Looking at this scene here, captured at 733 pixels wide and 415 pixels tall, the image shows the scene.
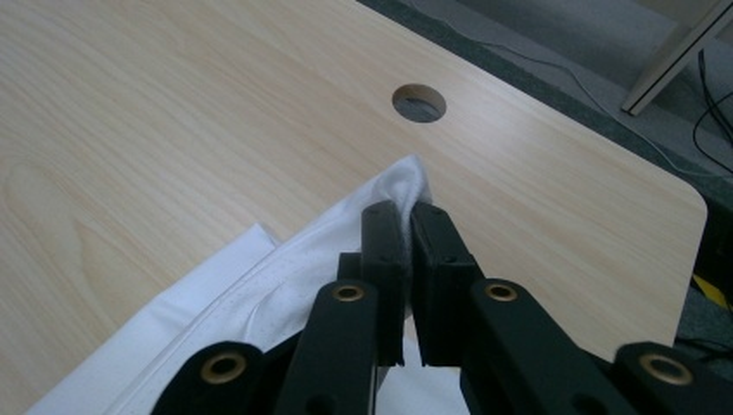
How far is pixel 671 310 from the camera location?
0.882 ft

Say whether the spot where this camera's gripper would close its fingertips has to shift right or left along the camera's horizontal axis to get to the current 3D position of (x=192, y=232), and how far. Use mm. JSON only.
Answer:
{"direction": "left", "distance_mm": 127}

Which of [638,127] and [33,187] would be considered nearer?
[33,187]

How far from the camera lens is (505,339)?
5.9cm

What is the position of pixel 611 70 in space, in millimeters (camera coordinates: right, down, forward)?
(1039, -581, 1579)

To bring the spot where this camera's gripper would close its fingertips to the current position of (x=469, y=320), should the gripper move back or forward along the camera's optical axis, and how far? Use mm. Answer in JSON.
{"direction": "back", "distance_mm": 38}

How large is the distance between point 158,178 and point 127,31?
6.94 inches

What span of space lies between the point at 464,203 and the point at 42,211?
0.980 ft

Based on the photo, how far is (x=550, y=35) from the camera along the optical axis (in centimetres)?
164.9

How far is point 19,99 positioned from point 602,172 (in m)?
0.488

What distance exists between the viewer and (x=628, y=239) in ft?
0.974

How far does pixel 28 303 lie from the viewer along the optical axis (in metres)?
0.222

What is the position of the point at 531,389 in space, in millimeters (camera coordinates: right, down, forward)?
(22, 24, 50)

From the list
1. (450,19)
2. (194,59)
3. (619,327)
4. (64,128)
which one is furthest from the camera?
(450,19)

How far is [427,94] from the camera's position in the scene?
0.362 metres

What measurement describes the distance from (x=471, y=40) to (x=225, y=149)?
1525 mm

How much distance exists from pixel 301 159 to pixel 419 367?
173 millimetres

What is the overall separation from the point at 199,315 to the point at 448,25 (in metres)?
1.671

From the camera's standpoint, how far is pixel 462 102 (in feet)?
1.160

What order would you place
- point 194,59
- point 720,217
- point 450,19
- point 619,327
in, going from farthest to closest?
point 450,19 → point 720,217 → point 194,59 → point 619,327

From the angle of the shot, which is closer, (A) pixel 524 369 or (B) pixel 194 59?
(A) pixel 524 369

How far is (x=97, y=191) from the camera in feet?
0.864

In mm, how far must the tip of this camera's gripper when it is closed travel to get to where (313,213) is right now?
168

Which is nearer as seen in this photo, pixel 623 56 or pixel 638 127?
pixel 638 127

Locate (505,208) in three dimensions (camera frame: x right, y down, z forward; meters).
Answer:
(0.111, 0.001, 0.297)

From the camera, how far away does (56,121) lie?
289mm

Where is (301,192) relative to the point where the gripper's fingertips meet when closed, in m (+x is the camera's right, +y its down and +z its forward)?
(-0.057, -0.017, 0.169)
